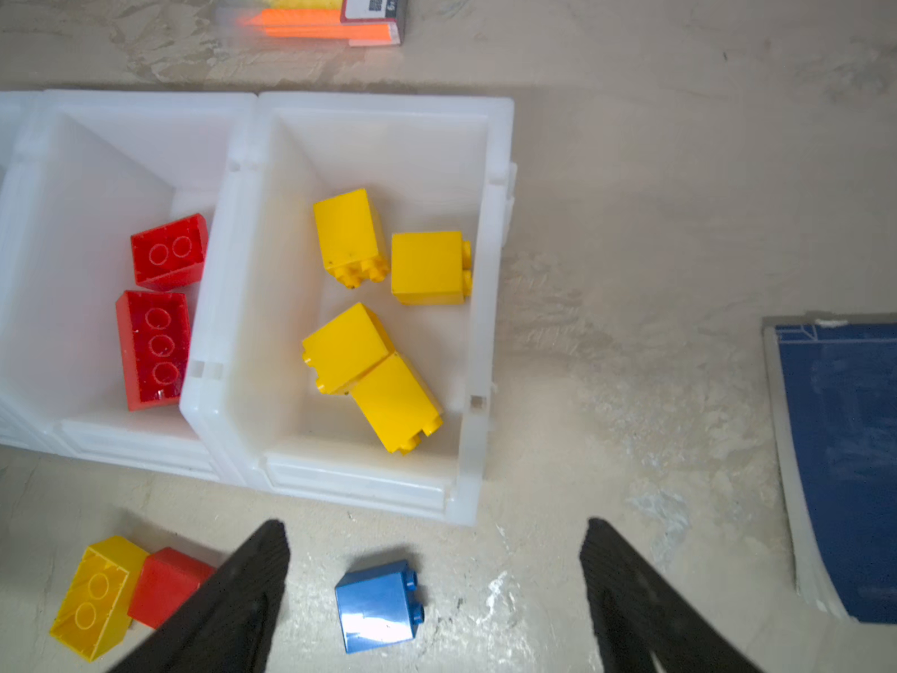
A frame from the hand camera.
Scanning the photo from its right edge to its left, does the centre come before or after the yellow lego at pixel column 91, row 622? before
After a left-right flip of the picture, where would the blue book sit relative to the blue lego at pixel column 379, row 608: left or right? left
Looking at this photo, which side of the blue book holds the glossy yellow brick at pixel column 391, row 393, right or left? left
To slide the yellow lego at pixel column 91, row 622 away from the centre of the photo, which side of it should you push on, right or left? right
